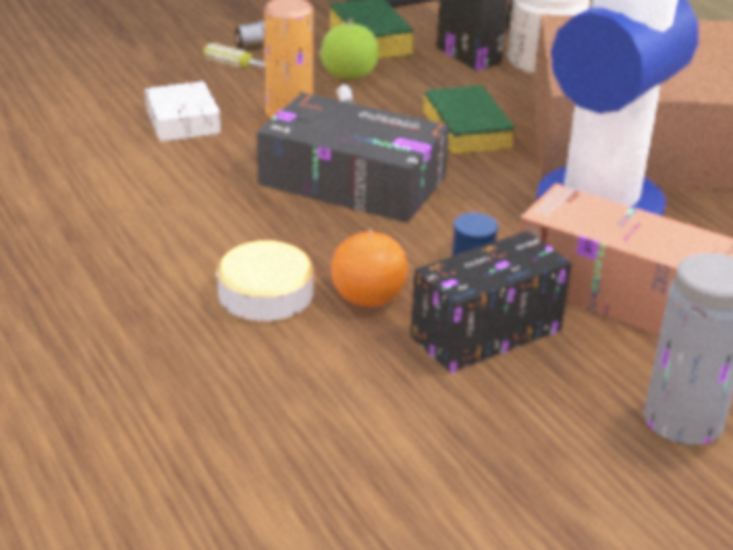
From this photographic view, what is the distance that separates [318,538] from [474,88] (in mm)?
696

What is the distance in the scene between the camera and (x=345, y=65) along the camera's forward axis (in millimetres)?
1448

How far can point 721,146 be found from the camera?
1.258m

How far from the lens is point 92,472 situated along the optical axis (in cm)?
90.8

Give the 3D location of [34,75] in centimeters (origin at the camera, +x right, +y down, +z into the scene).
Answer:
(-40.7, -24.5, 147.5)

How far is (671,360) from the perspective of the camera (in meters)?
0.920

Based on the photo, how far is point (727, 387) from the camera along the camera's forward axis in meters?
0.925

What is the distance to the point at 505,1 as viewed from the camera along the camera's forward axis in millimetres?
1482

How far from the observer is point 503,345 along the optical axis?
3.411 ft

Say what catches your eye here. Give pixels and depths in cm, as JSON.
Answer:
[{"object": "sponge", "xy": [376, 23], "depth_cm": 154.0}, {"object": "box", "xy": [489, 299], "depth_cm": 99.9}]

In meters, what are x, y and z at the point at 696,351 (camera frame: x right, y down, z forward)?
(0.239, 0.056, 0.903)

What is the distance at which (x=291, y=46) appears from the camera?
4.351 feet

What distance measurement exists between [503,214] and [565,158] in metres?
0.101

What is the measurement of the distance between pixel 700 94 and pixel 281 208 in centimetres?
43.6
